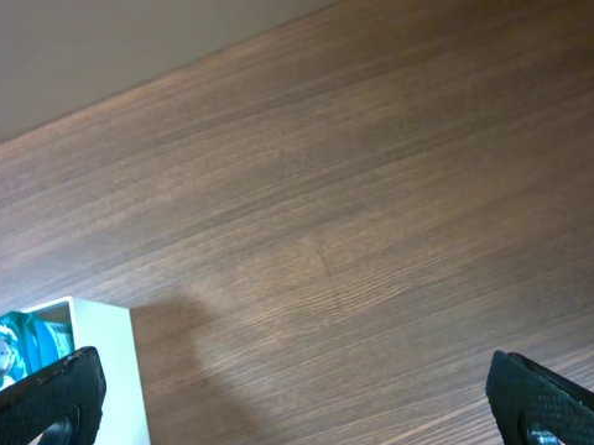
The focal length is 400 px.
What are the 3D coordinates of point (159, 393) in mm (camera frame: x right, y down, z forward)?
(-142, 176, 415)

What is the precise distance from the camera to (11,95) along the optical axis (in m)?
0.485

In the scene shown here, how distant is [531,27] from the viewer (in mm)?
505

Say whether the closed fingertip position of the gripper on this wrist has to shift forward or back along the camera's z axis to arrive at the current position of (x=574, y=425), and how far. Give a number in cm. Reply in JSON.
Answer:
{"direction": "back", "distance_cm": 2.8}

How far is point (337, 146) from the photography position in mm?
482

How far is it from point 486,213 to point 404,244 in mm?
98

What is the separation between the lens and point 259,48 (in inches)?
21.32

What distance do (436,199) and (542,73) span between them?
21.7cm

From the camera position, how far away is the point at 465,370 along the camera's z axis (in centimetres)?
38.7

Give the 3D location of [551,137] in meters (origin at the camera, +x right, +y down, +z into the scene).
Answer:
(0.294, -0.098, 0.454)

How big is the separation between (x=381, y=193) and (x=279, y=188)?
0.390 ft

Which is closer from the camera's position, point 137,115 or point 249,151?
point 249,151

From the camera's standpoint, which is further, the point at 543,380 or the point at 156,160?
the point at 156,160

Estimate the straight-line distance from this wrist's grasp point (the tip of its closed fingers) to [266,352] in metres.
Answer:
0.337

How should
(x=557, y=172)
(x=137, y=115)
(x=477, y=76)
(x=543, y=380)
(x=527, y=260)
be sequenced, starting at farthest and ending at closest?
(x=137, y=115)
(x=477, y=76)
(x=557, y=172)
(x=527, y=260)
(x=543, y=380)

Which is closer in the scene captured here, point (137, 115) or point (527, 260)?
point (527, 260)

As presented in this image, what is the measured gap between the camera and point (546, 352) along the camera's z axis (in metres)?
0.384

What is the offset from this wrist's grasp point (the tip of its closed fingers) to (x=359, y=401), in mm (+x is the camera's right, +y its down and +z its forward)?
(59, 140, 296)

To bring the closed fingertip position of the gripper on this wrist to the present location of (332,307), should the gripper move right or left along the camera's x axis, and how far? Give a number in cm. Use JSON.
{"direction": "right", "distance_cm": 3.5}

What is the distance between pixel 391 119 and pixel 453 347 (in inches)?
10.60

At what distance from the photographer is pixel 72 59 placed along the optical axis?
474mm

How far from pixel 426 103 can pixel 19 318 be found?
0.470m

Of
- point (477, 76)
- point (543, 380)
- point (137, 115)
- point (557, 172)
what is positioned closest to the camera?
point (543, 380)

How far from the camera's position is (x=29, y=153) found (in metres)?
0.530

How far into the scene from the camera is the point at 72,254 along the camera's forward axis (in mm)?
477

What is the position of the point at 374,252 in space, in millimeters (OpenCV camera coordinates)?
(84, 33, 435)

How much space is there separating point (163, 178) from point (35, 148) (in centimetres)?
19.0
